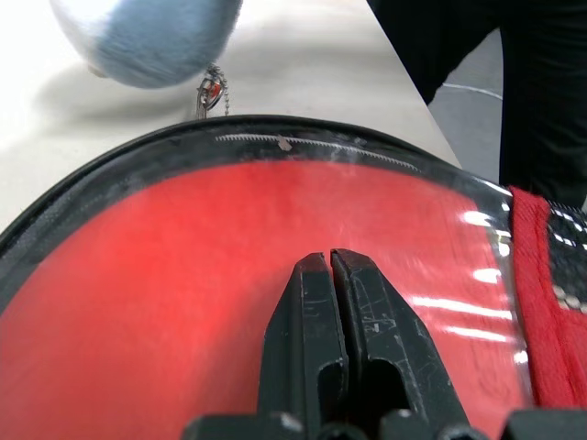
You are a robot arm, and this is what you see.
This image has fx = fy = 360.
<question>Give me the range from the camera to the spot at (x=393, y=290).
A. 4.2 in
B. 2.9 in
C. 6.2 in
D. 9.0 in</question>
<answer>B</answer>
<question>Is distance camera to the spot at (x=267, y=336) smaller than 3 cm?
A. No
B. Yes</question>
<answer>A</answer>
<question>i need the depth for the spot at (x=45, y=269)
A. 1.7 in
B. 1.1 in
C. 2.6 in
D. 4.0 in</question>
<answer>D</answer>
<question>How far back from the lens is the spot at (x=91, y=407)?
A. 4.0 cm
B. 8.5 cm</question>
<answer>B</answer>
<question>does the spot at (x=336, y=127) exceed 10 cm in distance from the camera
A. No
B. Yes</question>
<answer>B</answer>
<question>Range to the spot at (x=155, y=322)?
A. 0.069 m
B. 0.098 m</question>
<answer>B</answer>
